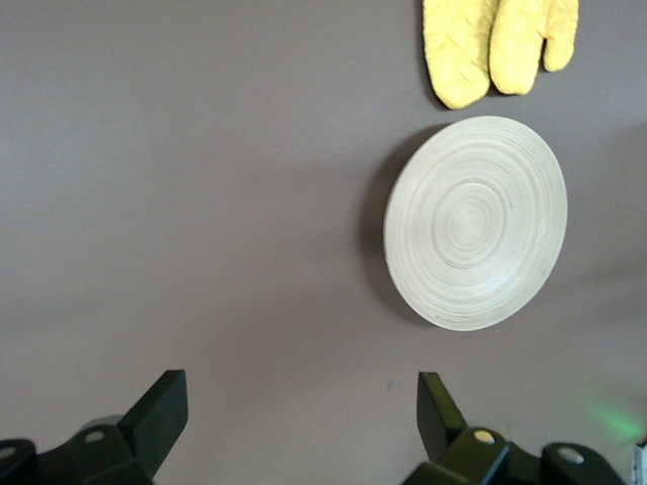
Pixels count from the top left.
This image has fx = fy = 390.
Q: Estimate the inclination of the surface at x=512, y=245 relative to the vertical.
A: 71 degrees
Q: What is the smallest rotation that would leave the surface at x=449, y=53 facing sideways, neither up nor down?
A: 87 degrees
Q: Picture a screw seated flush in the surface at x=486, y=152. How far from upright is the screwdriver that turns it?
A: 18 degrees
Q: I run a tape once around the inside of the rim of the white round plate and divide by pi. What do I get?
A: 0.278 m
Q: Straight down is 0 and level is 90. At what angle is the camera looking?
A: 21 degrees
